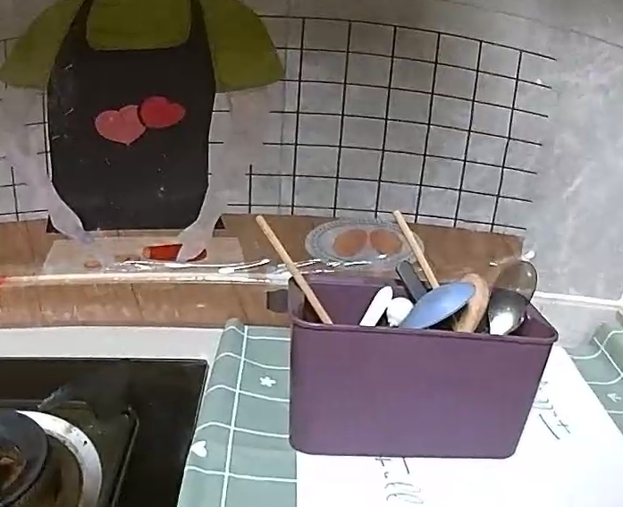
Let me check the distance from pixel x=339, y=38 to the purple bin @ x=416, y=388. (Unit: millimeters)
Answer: 319
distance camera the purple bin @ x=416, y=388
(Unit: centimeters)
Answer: 36.5
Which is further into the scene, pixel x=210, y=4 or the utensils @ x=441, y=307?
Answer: pixel x=210, y=4
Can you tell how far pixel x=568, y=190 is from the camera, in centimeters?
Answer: 53.8
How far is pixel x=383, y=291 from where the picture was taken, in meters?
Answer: 0.418
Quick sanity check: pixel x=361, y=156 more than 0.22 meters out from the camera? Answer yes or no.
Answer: Yes
